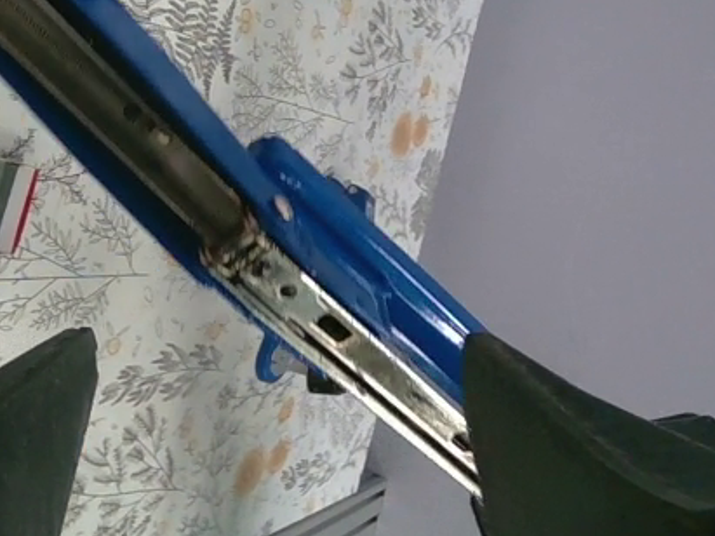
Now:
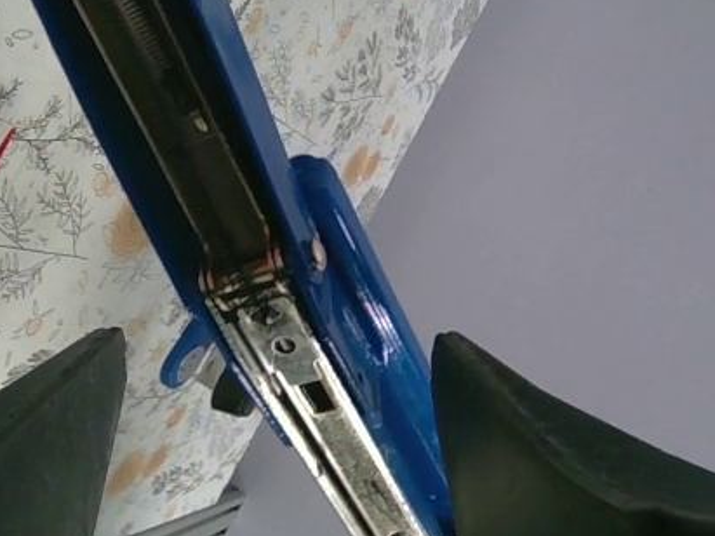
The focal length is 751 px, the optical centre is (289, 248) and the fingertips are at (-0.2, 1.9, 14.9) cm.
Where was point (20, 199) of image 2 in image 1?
[65, 232]
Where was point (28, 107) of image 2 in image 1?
[49, 149]
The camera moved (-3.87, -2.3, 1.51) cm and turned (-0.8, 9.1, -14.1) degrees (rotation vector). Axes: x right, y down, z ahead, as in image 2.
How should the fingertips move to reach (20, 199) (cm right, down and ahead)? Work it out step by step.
In image 1: (65, 232)
Lens distortion: small
Without the rotation = (65, 232) rotated by (0.8, -9.1, 14.1) degrees = (-59, 147)
Shift in x = -59 - 20 = -79 px
Pixels from centre = -59 - 289 = -348 px
Depth = (focal length * move right - pixels from centre * move ahead) / shift = (751 * (-3.87) - (-348) * 1.51) / (-79) = (-2906.37 - (-525.48)) / (-79) = -2380.89 / (-79) = 30.1 cm
Right of the camera = (x - centre x) * depth / focal length = (20 - 289) * 30.1 / 751 = -10.8 cm
Down from the camera = (y - centre y) * depth / focal length = (199 - 248) * 30.1 / 751 = -2.0 cm
From the fingertips = (right, down, depth) - fingertips = (-10.8, -2.0, 30.1) - (-0.2, 1.9, 14.9) = (-10.6, -3.9, 15.2) cm
Would closing now pinch that exact spot? no
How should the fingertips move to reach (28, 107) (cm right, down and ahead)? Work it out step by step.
In image 1: (49, 149)
Lens distortion: small
Without the rotation = (49, 149) rotated by (0.8, -9.1, 14.1) degrees = (-54, 57)
Shift in x = -54 - 28 = -82 px
Pixels from centre = -54 - 289 = -343 px
Depth = (focal length * move right - pixels from centre * move ahead) / shift = (751 * (-3.87) - (-343) * 1.51) / (-82) = (-2906.37 - (-517.93)) / (-82) = -2388.44 / (-82) = 29.1 cm
Right of the camera = (x - centre x) * depth / focal length = (28 - 289) * 29.1 / 751 = -10.1 cm
Down from the camera = (y - centre y) * depth / focal length = (107 - 248) * 29.1 / 751 = -5.5 cm
From the fingertips = (right, down, depth) - fingertips = (-10.1, -5.5, 29.1) - (-0.2, 1.9, 14.9) = (-9.9, -7.4, 14.2) cm
Would closing now pinch that exact spot? no
